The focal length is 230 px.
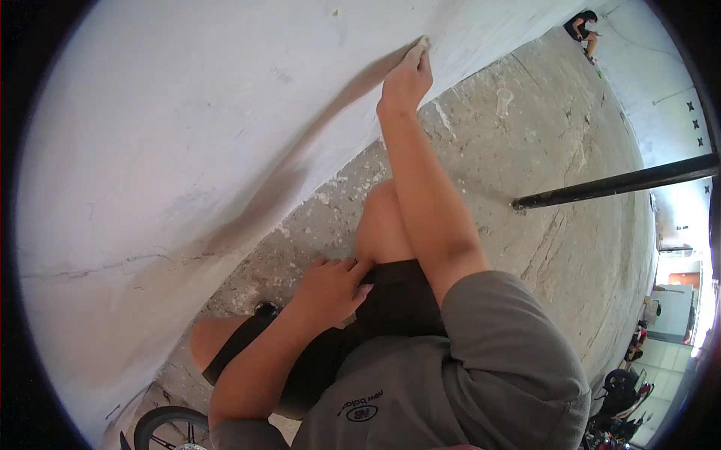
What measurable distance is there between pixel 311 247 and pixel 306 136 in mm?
439

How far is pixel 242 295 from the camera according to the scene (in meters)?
0.64

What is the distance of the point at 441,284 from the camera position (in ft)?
0.96

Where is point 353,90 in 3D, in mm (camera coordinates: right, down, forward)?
(-28, -202, 297)

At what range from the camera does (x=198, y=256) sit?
1.039 ft

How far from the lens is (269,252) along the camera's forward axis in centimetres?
67.2

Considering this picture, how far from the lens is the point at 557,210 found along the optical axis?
977 mm

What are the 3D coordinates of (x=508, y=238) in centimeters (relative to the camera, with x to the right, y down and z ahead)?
(58.0, 4.4, 87.4)

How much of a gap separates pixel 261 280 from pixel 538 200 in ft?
3.37

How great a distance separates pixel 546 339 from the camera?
137 mm

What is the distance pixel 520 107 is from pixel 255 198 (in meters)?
1.32

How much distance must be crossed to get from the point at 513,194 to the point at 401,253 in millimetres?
809

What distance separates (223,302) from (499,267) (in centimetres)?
105.4

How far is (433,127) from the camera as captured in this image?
0.82m

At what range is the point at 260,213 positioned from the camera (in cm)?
45.4

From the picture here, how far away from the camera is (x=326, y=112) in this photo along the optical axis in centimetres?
30.0

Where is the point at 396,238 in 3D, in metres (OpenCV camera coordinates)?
(0.036, 0.015, 0.351)
